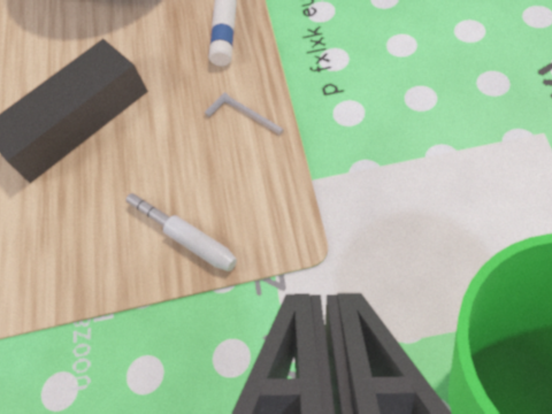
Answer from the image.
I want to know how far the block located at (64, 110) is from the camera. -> It's about 30.4 cm away.
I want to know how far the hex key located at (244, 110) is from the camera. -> It's about 31.4 cm away.
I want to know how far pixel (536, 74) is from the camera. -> It's about 30.6 cm away.
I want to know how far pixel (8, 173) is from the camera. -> It's about 32.0 cm away.
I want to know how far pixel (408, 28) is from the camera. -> It's about 33.3 cm away.
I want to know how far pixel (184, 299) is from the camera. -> It's about 27.2 cm away.
